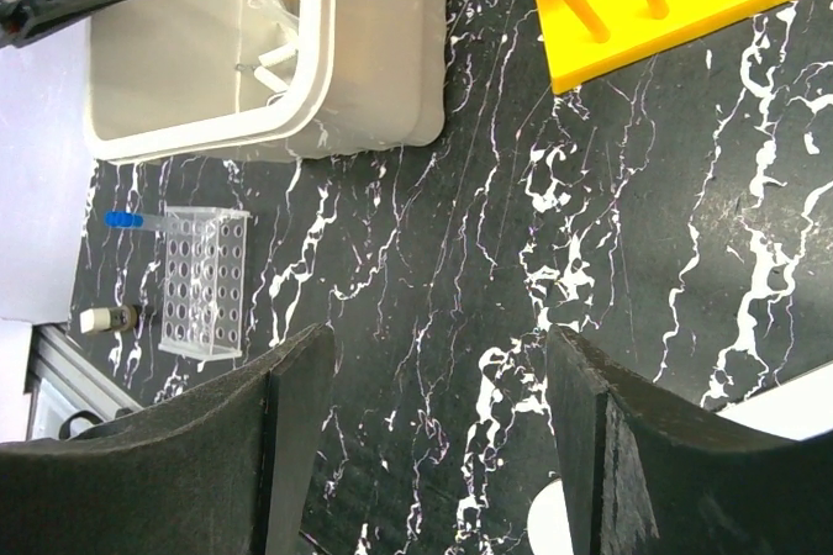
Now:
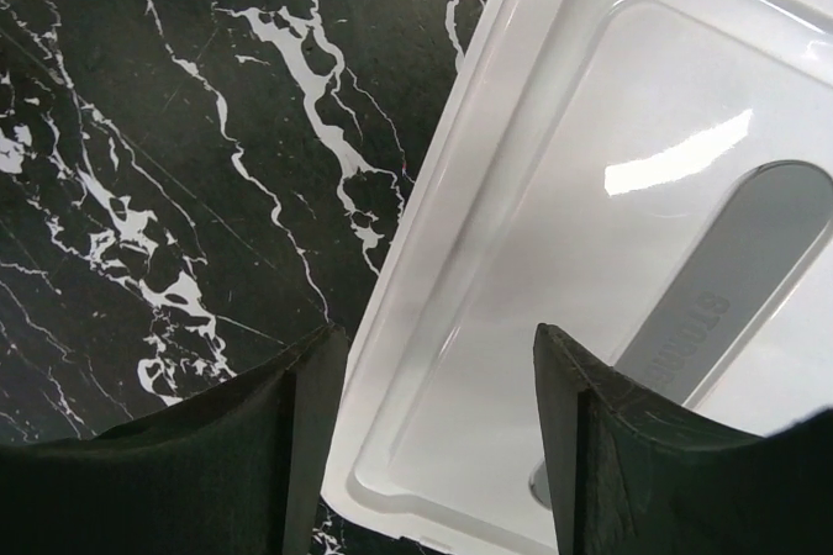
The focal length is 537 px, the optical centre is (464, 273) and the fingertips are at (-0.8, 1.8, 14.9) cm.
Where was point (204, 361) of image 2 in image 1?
[533, 377]
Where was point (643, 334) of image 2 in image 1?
out of view
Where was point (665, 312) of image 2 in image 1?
out of view
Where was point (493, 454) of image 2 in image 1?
out of view
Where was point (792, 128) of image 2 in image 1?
out of view
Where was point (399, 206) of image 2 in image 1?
[753, 387]
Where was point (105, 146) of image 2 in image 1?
[603, 233]
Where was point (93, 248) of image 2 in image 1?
[537, 272]
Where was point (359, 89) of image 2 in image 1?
[788, 311]
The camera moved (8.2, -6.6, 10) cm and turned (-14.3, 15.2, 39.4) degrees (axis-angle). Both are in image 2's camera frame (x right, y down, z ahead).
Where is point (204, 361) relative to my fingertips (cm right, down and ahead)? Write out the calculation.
In image 1: (533, 377)
Lens distortion: small
Corrected for the turn = (533, 377) rotated by (14.3, -15.2, -39.4) degrees = (405, 232)
Disparity in x = 405 - 204 = 201 px
Pixels from centre = 405 - 464 = -59 px
Depth = (focal length * move right - pixels from centre * move ahead) / disparity = (537 * 8.2 - (-59) * 10) / 201 = (4403.4 - (-590)) / 201 = 4993.4 / 201 = 24.8 cm
Right of the camera = (x - centre x) * depth / focal length = (204 - 464) * 24.8 / 537 = -12.0 cm
Down from the camera = (y - centre y) * depth / focal length = (361 - 273) * 24.8 / 537 = 4.1 cm
Offset = (right, down, depth) - fingertips = (-12.0, 4.1, 24.8) - (-0.8, 1.8, 14.9) = (-11.2, 2.3, 9.9) cm
If I closed now, would that point be between the fingertips? no
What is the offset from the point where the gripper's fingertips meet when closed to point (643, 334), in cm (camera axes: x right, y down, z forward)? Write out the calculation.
In image 1: out of view, so can't triangulate
Depth by eye: about 19.4 cm
Right of the camera = (x - centre x) * depth / focal length = (643 - 464) * 19.4 / 537 = 6.5 cm
Down from the camera = (y - centre y) * depth / focal length = (334 - 273) * 19.4 / 537 = 2.2 cm
Offset = (right, down, depth) - fingertips = (6.5, 2.2, 19.4) - (-0.8, 1.8, 14.9) = (7.3, 0.4, 4.5) cm
If I closed now, would that point be between the fingertips? no
